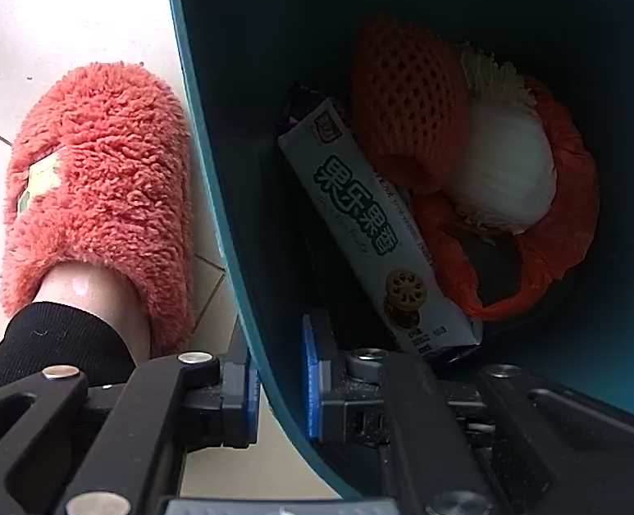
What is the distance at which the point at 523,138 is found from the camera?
36.5cm

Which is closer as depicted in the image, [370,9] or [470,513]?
[470,513]

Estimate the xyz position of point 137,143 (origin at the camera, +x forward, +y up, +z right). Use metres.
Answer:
(0.371, 0.071, -0.113)

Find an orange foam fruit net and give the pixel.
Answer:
[409,105]

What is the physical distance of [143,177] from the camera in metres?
0.365

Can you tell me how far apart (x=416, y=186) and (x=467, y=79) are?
0.284ft

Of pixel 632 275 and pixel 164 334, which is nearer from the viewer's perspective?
pixel 632 275

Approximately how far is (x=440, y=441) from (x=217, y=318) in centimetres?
35.3

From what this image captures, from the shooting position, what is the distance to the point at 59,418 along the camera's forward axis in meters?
0.083

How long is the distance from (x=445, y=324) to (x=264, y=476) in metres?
0.165

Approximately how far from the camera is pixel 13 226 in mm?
360

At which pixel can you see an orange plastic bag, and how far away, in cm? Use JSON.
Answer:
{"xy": [557, 208], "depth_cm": 37.9}

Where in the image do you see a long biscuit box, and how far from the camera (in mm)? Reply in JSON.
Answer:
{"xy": [380, 234], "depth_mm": 360}

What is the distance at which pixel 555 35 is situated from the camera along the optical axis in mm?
336

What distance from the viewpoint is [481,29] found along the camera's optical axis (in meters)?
0.347

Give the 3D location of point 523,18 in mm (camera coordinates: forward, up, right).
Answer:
(330, 138, 124)

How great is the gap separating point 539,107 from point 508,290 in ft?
0.390

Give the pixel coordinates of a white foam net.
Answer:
(502, 168)

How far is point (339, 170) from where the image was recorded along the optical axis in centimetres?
36.3

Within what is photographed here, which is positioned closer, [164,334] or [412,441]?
[412,441]

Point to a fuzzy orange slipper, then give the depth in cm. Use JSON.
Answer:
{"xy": [102, 191], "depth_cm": 34.8}

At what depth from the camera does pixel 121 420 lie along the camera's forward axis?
8.2 centimetres
